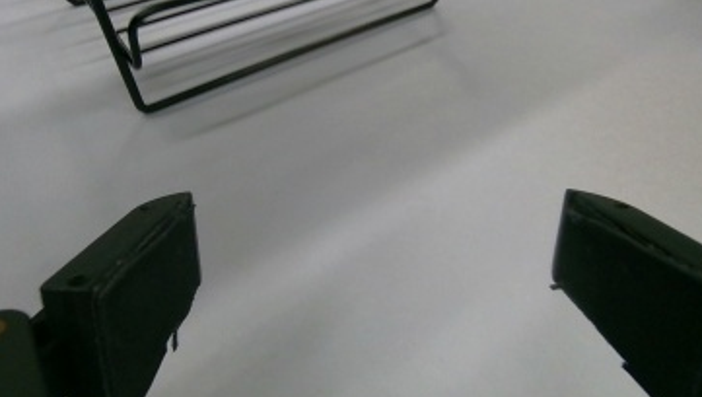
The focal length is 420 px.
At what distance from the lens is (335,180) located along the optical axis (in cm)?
18.8

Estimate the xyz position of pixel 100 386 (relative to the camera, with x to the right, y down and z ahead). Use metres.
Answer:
(-0.037, 0.027, 0.061)

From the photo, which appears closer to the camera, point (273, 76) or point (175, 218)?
point (175, 218)

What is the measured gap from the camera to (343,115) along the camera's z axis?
0.212 meters

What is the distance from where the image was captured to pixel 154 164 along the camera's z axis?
0.181 m

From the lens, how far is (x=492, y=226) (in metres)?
0.184

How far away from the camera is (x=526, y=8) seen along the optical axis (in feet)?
0.957

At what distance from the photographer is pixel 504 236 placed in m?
0.182

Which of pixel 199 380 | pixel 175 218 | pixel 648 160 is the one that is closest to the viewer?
pixel 175 218

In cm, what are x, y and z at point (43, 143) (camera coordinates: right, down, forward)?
(-13.7, -2.5, 18.0)

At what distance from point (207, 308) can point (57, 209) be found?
7.6cm

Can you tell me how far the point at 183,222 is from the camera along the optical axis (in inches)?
3.27

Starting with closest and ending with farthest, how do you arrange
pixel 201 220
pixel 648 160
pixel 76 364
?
pixel 76 364, pixel 201 220, pixel 648 160

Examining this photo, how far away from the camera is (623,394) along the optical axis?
151 millimetres

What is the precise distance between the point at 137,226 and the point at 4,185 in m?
0.137

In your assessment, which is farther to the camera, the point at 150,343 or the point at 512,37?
the point at 512,37

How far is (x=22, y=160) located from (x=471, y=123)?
0.210m

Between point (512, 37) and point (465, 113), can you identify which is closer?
point (465, 113)

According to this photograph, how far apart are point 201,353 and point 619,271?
0.123m

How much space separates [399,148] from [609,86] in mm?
144

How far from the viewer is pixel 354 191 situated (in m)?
0.186

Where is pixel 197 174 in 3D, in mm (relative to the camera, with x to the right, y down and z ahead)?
(-67, -11, 181)

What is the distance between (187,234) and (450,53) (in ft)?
0.697
